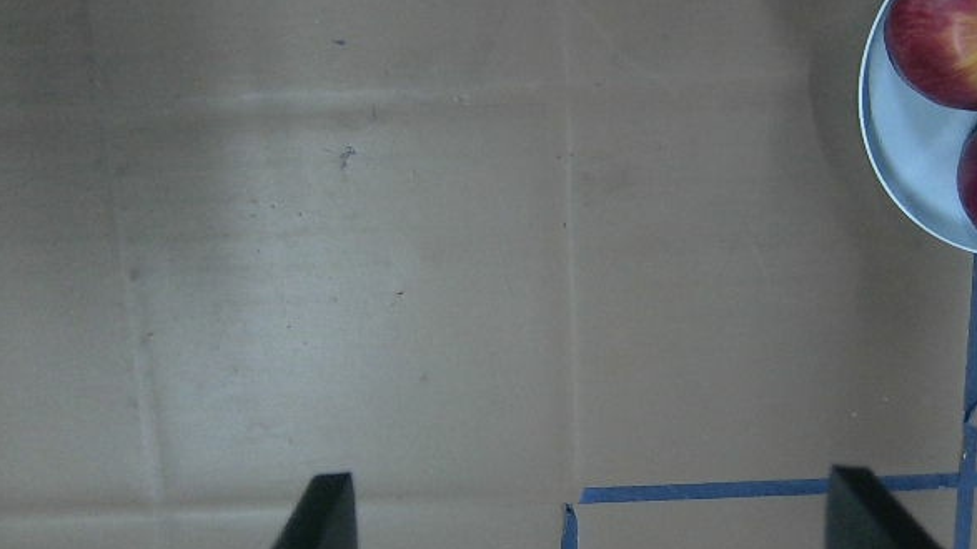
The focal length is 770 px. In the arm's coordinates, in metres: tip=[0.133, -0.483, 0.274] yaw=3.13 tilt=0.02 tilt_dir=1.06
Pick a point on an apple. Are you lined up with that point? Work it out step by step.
Apple: at (971, 27)
Where the gripper would land: (558, 259)
Gap right in the picture: about 0.185 m
Gap up in the picture: about 0.117 m
Picture right, in the arm's axes = (cos(yaw), sin(yaw)) = (cos(3.13), sin(3.13)) = (-1.000, 0.012)
Picture up, in the arm's axes = (-sin(yaw), cos(yaw)) = (-0.012, -1.000)
Move = gap right * picture right + gap up * picture up = 0.185 * (-1.000, 0.012) + 0.117 * (-0.012, -1.000) = (-0.186, -0.115) m
New position = tip + move = (0.133, -0.483) + (-0.186, -0.115) = (-0.053, -0.598) m
Distance to move = sqrt((-0.186)^2 + (-0.115)^2) = 0.219 m
Lined up (within 0.02 m)? 0.219 >= 0.02, so no
